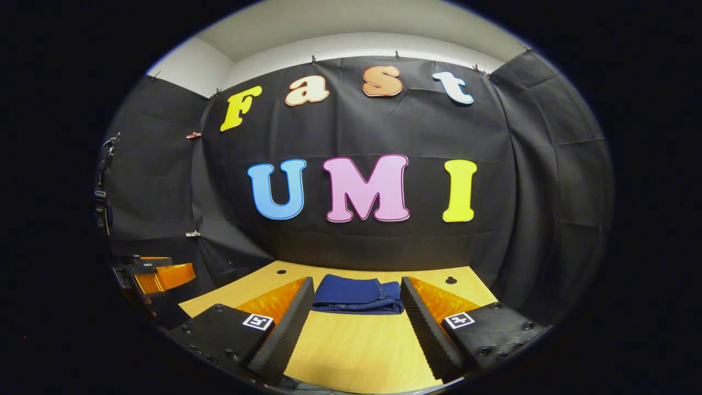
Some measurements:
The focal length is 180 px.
- Of the spot at 229,255 and the spot at 369,291, which lies nearer to the camera? Answer in JSON.
- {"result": "spot at 369,291"}
- how far away is the spot at 343,277 from the camera in this shot
Measure in cm. Answer in JSON.
- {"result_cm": 70.7}
- Compare the spot at 441,176 with the spot at 233,248: which one is closer to the camera? Answer in JSON.
- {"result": "spot at 441,176"}
- Could you tell me how far apart the spot at 366,199 and the spot at 343,277 really are in cm? Answer in JSON.
- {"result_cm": 40.2}
